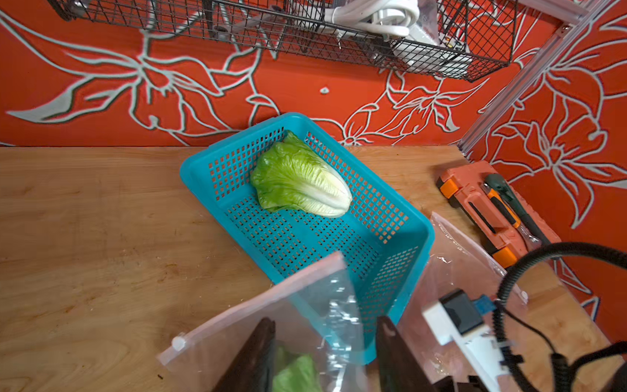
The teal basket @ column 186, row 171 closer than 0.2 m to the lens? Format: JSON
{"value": false}
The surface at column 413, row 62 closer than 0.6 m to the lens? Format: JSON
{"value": true}
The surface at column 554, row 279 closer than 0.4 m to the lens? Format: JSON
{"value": false}
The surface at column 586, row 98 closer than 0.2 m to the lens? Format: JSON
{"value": false}
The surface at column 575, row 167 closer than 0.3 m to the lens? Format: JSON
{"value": false}
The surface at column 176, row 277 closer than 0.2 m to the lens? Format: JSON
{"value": false}
